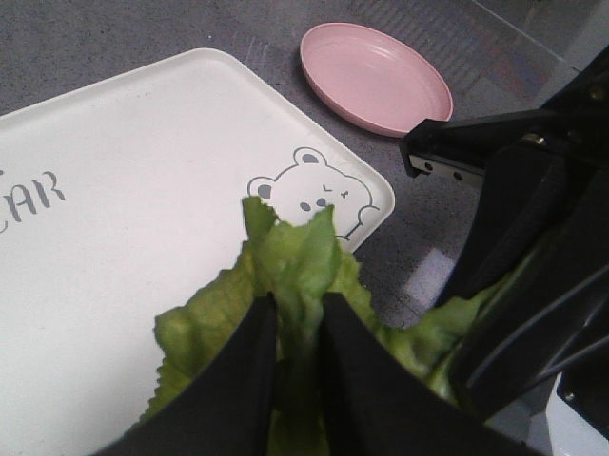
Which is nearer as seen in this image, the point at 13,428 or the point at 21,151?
the point at 13,428

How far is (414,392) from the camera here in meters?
0.074

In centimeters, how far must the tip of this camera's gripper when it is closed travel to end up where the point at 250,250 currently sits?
2.7

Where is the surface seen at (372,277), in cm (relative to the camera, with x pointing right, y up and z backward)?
(6.8, -6.0, -40.4)

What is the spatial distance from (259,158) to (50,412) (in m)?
0.261

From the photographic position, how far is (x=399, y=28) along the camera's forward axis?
2.340ft

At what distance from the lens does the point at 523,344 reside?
0.121m

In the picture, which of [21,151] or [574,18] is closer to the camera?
[21,151]

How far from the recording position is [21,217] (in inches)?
13.15

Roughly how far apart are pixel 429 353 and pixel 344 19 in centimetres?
62.8

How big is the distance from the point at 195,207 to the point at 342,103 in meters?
0.231

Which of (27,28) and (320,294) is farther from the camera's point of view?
(27,28)

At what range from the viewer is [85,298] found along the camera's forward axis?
0.313 m

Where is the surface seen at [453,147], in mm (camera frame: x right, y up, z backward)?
(66, 25, -196)

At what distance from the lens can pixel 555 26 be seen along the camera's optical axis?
3.008 ft

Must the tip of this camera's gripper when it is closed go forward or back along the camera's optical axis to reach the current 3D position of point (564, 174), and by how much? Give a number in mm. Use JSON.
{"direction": "forward", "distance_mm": 27}

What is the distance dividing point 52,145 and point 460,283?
13.71 inches

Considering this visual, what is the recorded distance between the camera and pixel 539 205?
0.470ft

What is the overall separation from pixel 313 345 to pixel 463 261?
2.16 inches

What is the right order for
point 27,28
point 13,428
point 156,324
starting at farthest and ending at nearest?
point 27,28
point 13,428
point 156,324

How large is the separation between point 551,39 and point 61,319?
927mm

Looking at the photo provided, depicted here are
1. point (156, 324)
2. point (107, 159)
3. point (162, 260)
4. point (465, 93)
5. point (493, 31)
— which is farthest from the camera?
point (493, 31)

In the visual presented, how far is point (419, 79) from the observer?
1.992ft

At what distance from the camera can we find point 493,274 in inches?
5.51

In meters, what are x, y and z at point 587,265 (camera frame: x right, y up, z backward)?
(0.073, -0.014, -0.118)

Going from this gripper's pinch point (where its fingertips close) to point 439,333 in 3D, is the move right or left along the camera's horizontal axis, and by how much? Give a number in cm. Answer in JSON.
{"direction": "right", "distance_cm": 4.0}

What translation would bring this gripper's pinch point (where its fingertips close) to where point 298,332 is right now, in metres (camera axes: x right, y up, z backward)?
(0.001, 0.001, 0.011)
